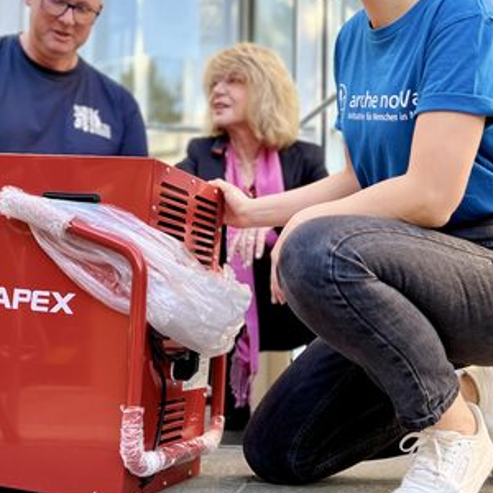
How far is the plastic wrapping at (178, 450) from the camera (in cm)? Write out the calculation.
Opposite edges: (119, 441), (220, 441)
Real size ≈ 14.2 cm
Size in the image = 220 - 119 = 101 px
Focal length ≈ 890 px
Distance = focal length * real size / size in the image = 890 * 14.2 / 101 = 125.1 cm
